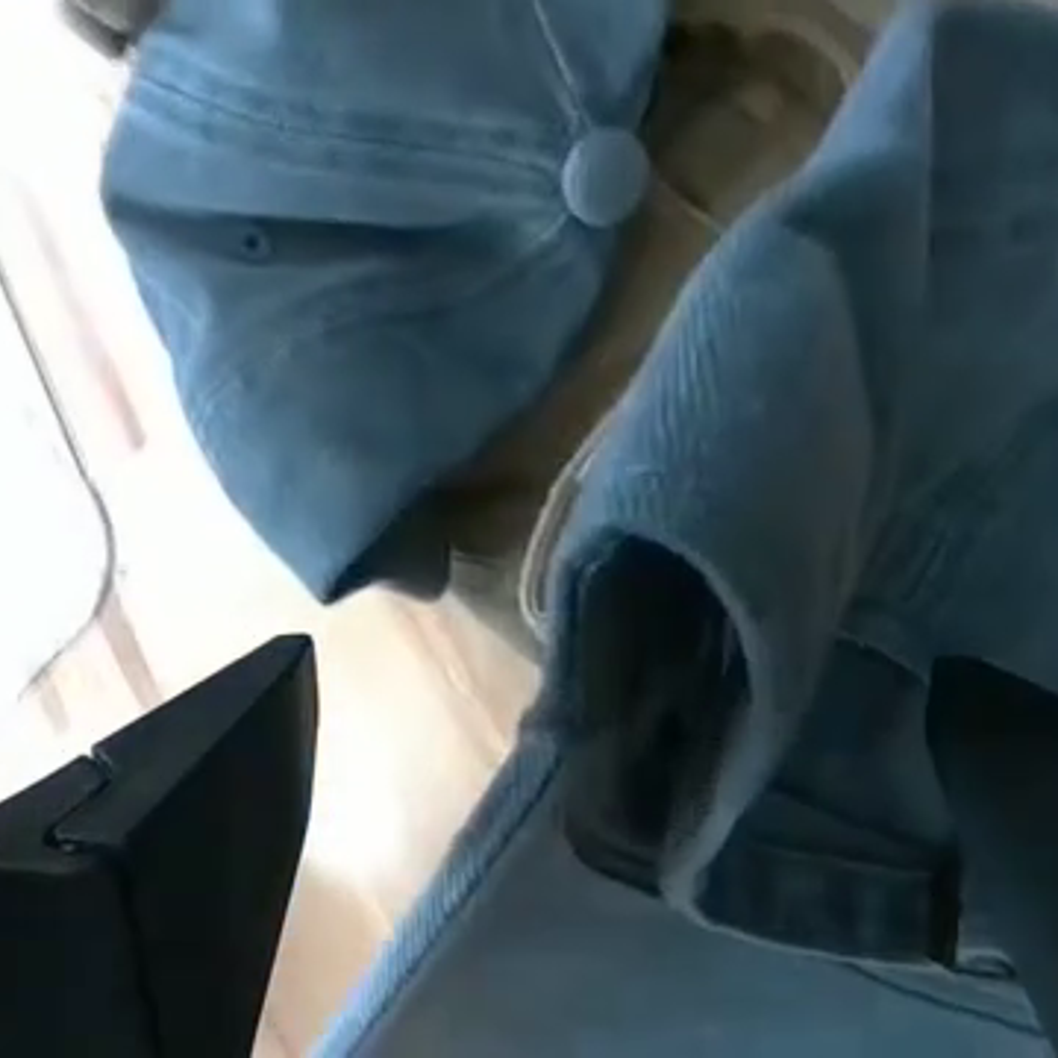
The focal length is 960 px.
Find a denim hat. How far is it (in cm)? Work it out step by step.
Pixel: (377, 160)
Edge pixels: (145, 299), (595, 299)
Size in the image = 595 - 145 = 450 px
Physical size ≈ 9.9 cm
Depth = focal length · physical size / size in the image = 960 · 9.9 / 450 = 21.1 cm
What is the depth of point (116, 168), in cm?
21.5
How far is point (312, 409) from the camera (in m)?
0.192
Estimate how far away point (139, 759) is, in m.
0.074
